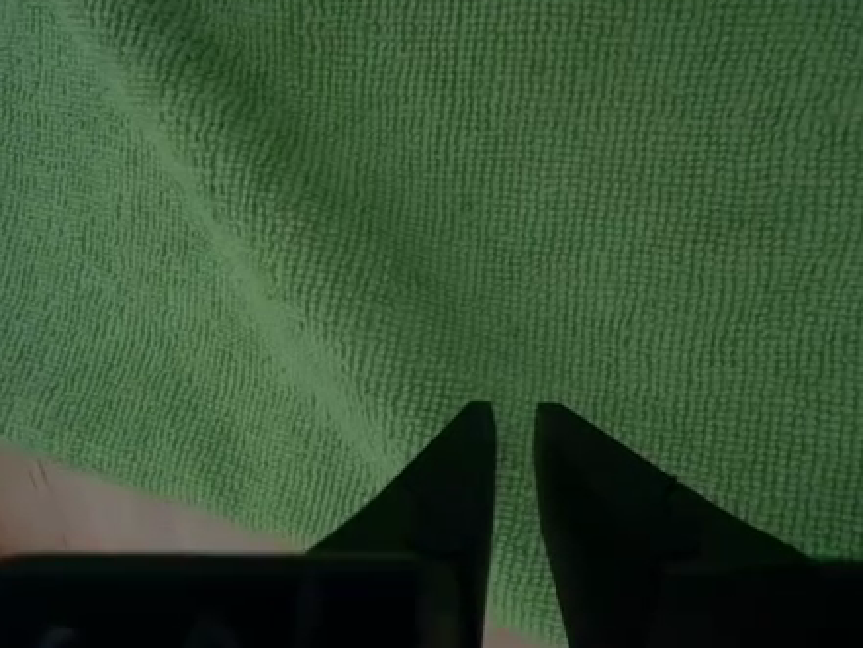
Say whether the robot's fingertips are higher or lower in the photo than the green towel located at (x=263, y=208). lower
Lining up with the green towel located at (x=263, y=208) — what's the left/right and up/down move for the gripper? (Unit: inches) 2 inches left, 1 inch up
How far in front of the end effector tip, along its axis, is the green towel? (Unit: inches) 2 inches
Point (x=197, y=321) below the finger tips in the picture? no
